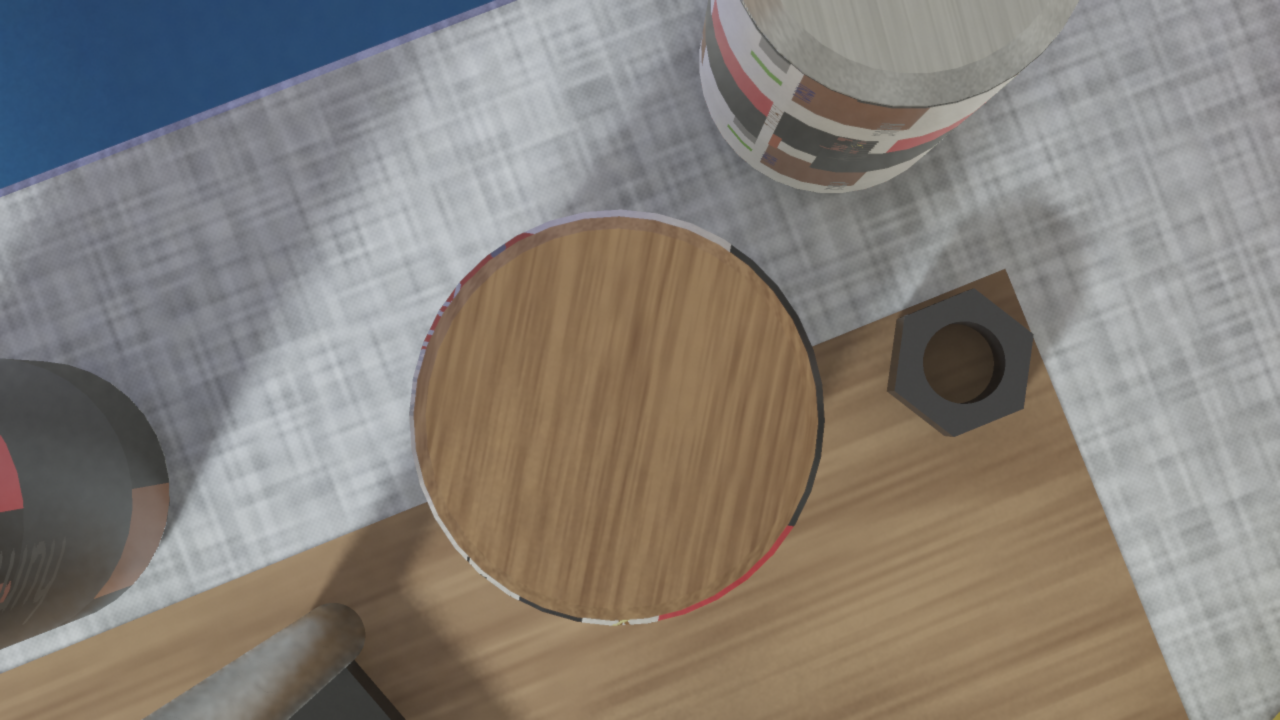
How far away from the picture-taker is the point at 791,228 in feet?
1.41

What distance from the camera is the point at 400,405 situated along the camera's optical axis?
16.90 inches

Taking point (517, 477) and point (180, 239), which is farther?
point (180, 239)

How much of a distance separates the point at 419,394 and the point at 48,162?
36.41 inches

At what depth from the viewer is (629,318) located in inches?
12.26

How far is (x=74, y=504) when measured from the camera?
0.35m

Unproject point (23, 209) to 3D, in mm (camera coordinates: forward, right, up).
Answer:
(430, -125, 31)

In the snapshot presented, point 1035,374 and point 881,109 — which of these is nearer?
point 881,109

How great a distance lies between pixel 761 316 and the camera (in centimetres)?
31.1

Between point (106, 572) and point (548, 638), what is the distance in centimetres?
9.1

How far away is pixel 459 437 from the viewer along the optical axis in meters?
0.31

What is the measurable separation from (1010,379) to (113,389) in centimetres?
17.8

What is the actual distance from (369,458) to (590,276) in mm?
131

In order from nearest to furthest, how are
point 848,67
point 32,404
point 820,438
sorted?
point 848,67 → point 820,438 → point 32,404

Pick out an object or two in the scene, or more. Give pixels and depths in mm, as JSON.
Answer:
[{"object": "jar", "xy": [617, 417], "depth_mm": 311}]

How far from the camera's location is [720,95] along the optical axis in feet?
1.28

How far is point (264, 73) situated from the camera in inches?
46.51

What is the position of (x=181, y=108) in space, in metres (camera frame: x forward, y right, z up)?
(1.181, -0.256, 0.141)
